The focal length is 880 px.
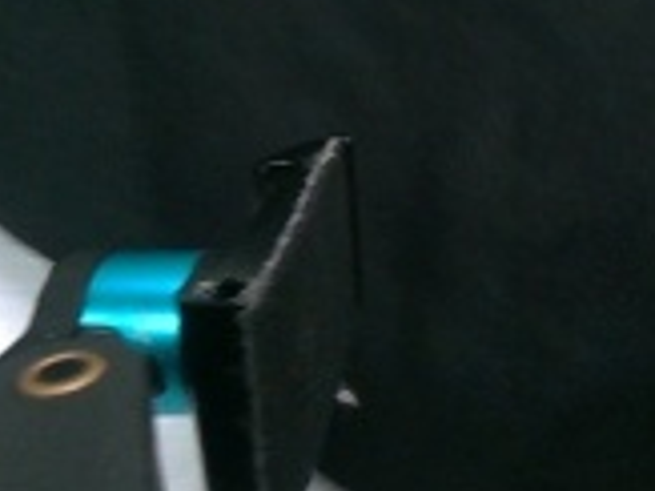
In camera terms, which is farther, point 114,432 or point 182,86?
point 182,86

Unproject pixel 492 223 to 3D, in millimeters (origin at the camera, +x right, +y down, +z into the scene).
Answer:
(23, -3, 119)

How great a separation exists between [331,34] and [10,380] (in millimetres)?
83

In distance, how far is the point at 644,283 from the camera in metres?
0.112

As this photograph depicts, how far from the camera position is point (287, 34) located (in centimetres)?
13.8

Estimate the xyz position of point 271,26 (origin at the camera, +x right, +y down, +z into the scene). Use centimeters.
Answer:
(-0.8, -3.4, 13.9)

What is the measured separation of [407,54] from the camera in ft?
0.441

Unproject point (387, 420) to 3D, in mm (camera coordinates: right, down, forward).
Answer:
(8, 21, 110)

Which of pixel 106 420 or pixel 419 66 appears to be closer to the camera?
pixel 106 420

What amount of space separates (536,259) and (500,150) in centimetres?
1.8

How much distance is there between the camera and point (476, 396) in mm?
109

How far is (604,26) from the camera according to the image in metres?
0.131

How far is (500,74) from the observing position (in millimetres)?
130

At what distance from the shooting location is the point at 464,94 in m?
0.129

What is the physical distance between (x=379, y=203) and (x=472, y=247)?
0.015 meters

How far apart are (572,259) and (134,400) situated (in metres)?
0.068

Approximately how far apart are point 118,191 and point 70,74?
0.020 metres

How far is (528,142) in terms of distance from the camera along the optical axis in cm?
12.4

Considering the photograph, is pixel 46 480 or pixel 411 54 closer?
pixel 46 480

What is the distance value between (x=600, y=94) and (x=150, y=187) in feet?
0.217

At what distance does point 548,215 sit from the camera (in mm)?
118
